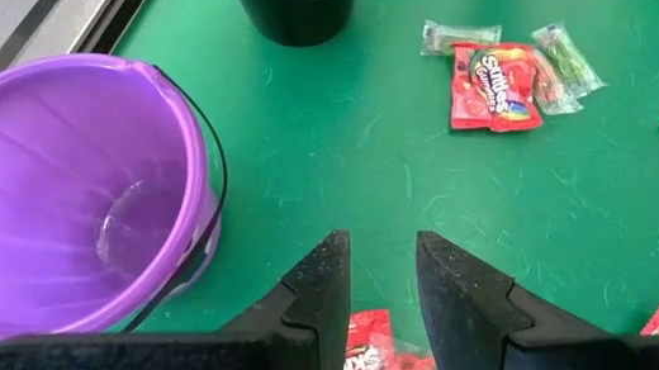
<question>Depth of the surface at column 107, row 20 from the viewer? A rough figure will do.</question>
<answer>Around 410 millimetres.</answer>
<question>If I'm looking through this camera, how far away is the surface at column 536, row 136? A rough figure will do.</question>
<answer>Around 358 millimetres.</answer>
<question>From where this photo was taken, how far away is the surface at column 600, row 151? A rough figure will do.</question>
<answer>Around 349 millimetres.</answer>
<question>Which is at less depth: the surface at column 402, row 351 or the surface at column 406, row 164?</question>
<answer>The surface at column 402, row 351.</answer>
